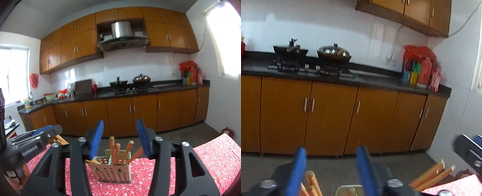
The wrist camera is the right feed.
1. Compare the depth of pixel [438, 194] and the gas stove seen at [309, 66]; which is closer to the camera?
That's pixel [438, 194].
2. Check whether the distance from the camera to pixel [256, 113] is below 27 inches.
no
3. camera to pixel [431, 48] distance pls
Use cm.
About 221.4 centimeters.
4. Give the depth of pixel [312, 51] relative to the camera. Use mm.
Maybe 1712 millimeters.
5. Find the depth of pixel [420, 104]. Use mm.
Close to 1743 millimeters.
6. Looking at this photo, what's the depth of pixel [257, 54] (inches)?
Somewhere near 57.9 inches.
